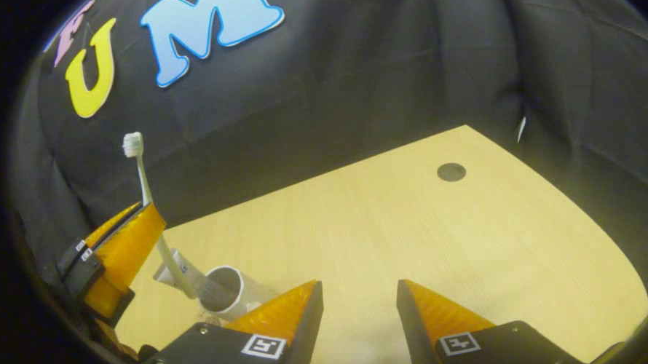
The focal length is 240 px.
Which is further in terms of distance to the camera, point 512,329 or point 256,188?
point 256,188

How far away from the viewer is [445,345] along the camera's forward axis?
0.06 meters

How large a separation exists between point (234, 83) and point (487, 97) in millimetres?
615

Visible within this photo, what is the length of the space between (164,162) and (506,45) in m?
0.98

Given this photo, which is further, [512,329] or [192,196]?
[192,196]

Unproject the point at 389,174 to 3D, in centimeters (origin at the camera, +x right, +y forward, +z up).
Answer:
(12.6, 43.1, 1.7)

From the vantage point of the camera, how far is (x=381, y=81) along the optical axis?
44.8cm

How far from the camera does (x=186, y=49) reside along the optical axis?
1.242ft

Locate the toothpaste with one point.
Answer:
(178, 267)

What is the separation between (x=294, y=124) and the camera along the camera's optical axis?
1.625 feet

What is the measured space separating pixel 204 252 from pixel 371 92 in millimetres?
527

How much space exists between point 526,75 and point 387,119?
0.42 metres

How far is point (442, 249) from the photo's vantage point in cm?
26.0

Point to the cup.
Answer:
(231, 283)

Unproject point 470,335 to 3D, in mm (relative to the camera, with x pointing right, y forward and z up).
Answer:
(55, 59, -71)

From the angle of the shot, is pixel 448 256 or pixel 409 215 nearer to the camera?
pixel 448 256

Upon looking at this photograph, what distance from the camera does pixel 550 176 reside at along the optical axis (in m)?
0.39

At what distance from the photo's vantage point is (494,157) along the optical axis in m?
0.35

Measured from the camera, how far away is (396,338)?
0.19 meters
